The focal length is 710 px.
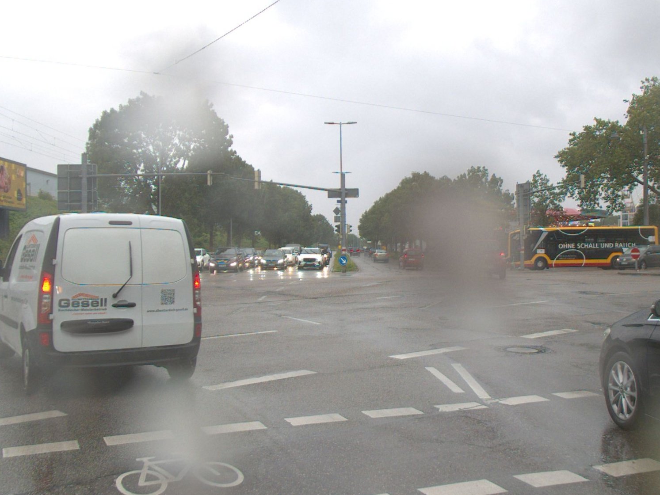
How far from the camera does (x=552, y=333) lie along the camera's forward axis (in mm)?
11896

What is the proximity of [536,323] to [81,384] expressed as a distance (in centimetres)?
906

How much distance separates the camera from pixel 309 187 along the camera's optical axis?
1848 inches

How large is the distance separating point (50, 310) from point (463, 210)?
6579 centimetres

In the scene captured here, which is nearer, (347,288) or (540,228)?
(347,288)

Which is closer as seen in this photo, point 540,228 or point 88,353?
point 88,353

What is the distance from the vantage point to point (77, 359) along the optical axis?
22.0 ft

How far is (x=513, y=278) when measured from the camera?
26.3 m

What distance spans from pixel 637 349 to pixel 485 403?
5.40ft

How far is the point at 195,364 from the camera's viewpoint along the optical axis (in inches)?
287

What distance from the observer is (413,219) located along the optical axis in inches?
2897

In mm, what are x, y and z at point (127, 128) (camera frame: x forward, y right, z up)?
(54240, -15300, 8521)

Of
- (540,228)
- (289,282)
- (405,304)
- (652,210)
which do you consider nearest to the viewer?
(405,304)

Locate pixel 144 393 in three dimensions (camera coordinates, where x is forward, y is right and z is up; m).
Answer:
(6.87, -1.77, -1.33)

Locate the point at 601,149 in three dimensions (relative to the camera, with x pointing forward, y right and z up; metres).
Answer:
(62.62, 24.10, 8.29)

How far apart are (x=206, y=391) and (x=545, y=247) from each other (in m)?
51.3

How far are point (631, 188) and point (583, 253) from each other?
681 inches

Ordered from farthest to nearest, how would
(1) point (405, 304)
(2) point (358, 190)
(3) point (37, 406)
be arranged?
1. (2) point (358, 190)
2. (1) point (405, 304)
3. (3) point (37, 406)

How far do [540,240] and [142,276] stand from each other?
5170cm

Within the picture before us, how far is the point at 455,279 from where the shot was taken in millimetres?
24567

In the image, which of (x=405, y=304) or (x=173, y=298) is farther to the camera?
(x=405, y=304)

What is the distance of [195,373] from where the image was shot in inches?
286

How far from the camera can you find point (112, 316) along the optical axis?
6.88 m
